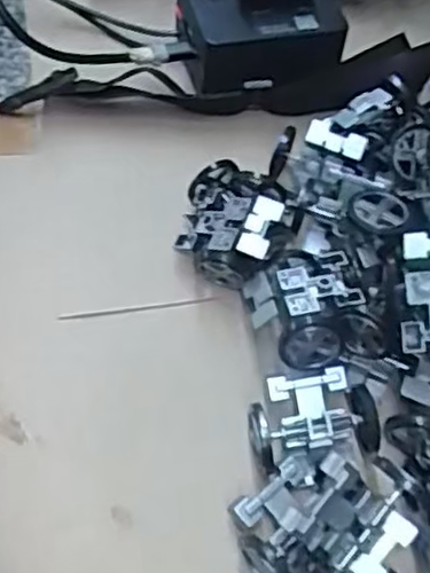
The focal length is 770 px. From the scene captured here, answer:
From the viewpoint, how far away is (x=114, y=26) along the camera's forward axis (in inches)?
17.32

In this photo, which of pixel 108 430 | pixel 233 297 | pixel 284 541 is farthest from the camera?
pixel 233 297

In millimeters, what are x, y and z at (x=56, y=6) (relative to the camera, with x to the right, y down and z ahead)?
(-91, -162, 441)

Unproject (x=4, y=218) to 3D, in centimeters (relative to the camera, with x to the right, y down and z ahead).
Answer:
(-10.0, -3.2, 36.5)

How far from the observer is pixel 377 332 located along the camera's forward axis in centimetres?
30.9

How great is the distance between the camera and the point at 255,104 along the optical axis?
0.407m

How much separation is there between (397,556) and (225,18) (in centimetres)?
26.8

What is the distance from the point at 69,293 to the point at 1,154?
9.2 cm

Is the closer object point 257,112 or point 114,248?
point 114,248

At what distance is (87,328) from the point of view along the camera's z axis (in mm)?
340

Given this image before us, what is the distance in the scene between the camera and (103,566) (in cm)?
28.8

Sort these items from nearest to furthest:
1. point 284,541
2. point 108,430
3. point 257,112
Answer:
point 284,541
point 108,430
point 257,112

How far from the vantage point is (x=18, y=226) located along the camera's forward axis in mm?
363

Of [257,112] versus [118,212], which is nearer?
[118,212]

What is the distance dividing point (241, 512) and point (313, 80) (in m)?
0.222

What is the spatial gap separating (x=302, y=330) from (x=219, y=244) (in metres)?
0.059

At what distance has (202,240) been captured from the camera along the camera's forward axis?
1.143 feet

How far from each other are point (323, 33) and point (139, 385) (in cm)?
20.2

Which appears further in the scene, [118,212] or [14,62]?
[14,62]

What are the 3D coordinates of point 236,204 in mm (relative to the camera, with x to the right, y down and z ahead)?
(10, -37, 348)

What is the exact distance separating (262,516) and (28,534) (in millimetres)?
88

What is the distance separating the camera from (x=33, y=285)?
0.347 meters

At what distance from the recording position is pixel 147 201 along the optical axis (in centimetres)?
36.7
